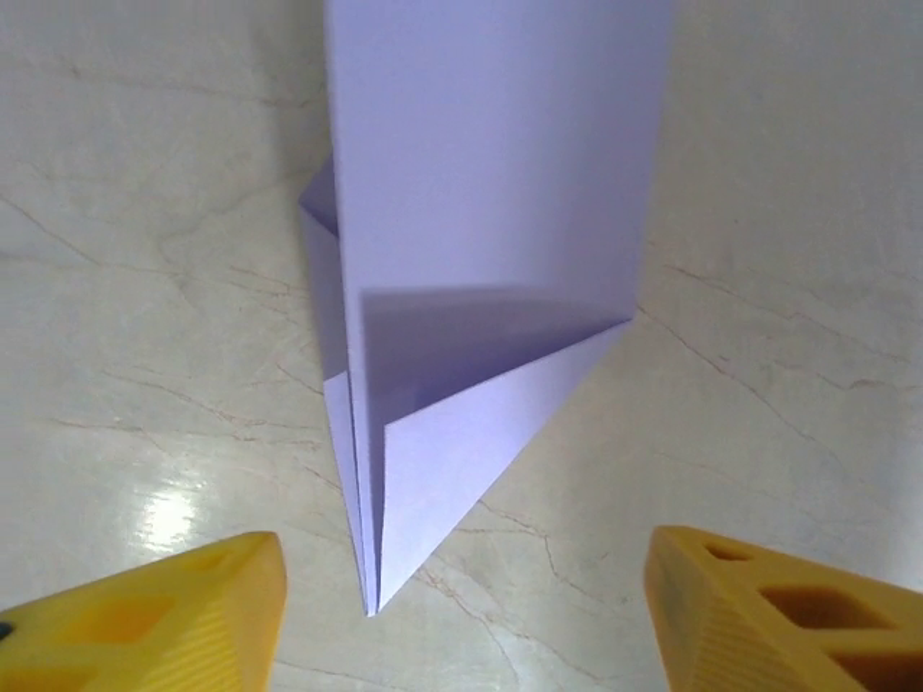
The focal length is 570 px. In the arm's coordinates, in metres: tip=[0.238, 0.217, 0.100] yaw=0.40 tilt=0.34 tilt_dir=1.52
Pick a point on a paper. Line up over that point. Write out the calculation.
Paper: at (476, 238)
Spot straight below the gripper: (429, 450)
Gap right in the image ≈ 0.014 m
Gap up in the image ≈ 0.055 m
Image right, in the arm's axes = (cos(yaw), sin(yaw)) = (cos(0.40), sin(0.40)) = (0.921, 0.389)
Image up, in the arm's axes = (-sin(yaw), cos(yaw)) = (-0.389, 0.921)
Move = gap right × image right + gap up × image up = 0.014 × (0.921, 0.389) + 0.055 × (-0.389, 0.921) = (-0.009, 0.056) m
Goal = tip + move = (0.238, 0.217) + (-0.009, 0.056) = (0.229, 0.273) m
Length of the move = √((-0.009)² + 0.056²) = 0.057 m
Already lined up (within 0.02 m)? 0.057 ≥ 0.02, so no
